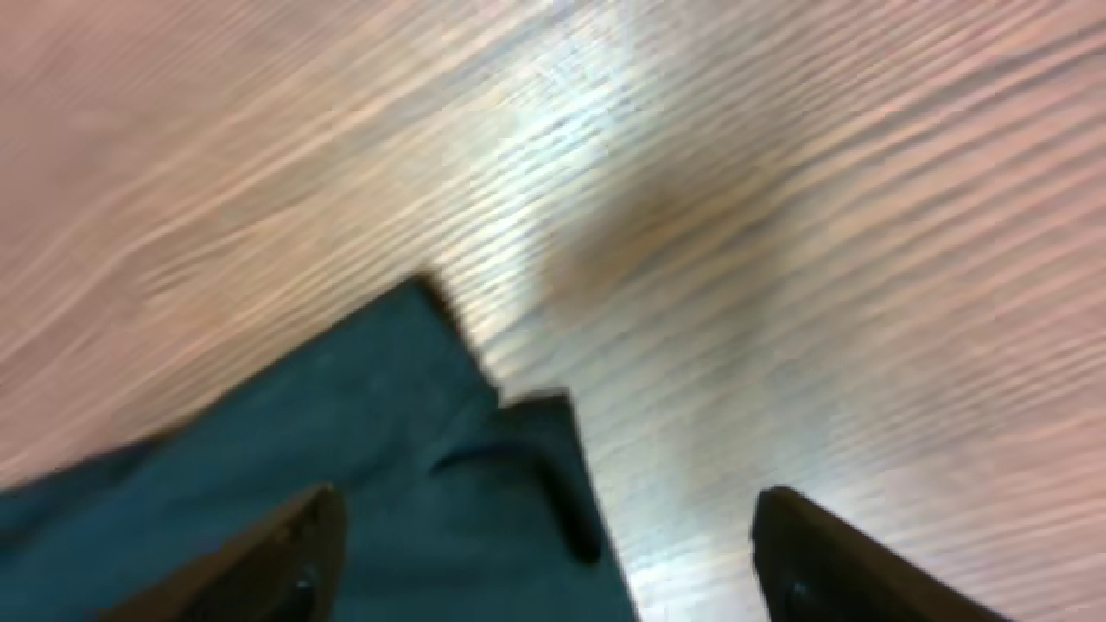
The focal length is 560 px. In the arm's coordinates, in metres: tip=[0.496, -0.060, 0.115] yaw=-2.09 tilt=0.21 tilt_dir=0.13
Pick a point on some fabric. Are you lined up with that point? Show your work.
Fabric: at (370, 415)
Where the gripper would land: (590, 316)
Gap right in the picture ≈ -0.092 m
Gap up in the picture ≈ -0.048 m
Picture right, in the arm's axes = (cos(yaw), sin(yaw)) = (cos(-2.09), sin(-2.09)) = (-0.496, -0.868)
Picture up, in the arm's axes = (-sin(yaw), cos(yaw)) = (0.868, -0.496)
Move = gap right × picture right + gap up × picture up = -0.092 × (-0.496, -0.868) + (-0.048) × (0.868, -0.496) = (0.004, 0.104) m
Target = tip + move = (0.496, -0.060) + (0.004, 0.104) = (0.500, 0.044) m
Distance to move = √(0.004² + 0.104²) = 0.104 m
Lined up (within 0.02 m)? 0.104 ≥ 0.02, so no
